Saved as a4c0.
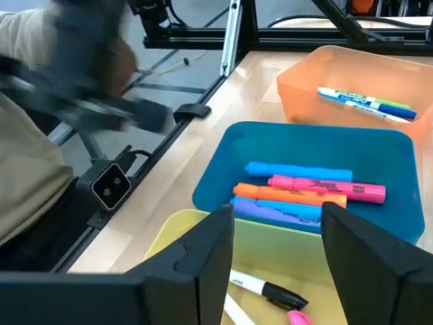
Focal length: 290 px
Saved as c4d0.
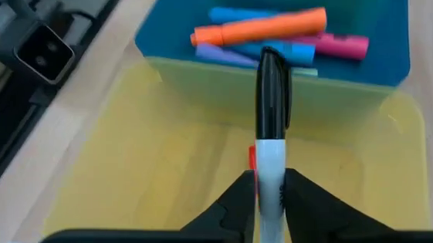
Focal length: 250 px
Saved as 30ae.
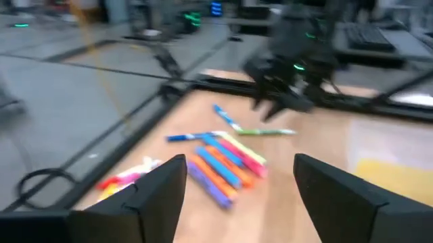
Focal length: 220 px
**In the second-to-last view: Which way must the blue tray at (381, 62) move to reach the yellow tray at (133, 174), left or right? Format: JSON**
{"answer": "left"}

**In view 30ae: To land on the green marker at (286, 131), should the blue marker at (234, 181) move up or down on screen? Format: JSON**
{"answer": "up"}

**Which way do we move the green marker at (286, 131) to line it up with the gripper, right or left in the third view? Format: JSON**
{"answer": "left"}

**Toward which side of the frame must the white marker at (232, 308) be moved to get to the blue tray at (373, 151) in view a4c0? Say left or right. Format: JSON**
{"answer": "right"}

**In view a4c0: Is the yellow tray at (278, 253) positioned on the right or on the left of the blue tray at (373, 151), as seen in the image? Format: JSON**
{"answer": "left"}

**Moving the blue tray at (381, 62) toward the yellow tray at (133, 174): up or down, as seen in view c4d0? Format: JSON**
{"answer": "down"}

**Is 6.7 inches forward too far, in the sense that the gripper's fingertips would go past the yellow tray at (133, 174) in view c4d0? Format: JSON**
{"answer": true}

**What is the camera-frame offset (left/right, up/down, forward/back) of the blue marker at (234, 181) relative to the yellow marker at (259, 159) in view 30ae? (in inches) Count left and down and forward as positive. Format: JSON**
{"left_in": 2.1, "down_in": 1.2, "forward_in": -1.9}

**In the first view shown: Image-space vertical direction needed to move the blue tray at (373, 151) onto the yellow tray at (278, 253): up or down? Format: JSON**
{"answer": "down"}

